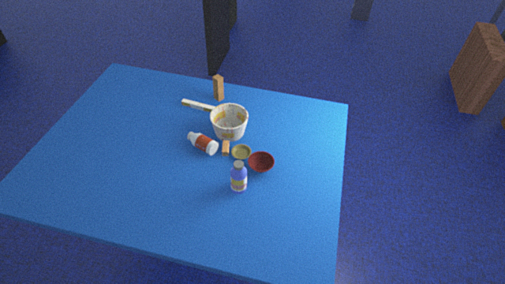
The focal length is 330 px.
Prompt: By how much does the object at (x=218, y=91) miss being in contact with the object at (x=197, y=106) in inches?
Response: 2.0

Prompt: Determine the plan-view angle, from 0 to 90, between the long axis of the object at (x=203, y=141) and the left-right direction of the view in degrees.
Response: 34

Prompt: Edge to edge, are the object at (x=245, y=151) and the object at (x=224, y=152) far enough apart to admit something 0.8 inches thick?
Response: no

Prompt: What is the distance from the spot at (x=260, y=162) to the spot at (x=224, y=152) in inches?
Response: 5.1

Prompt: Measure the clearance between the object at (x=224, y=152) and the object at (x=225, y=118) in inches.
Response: 0.4

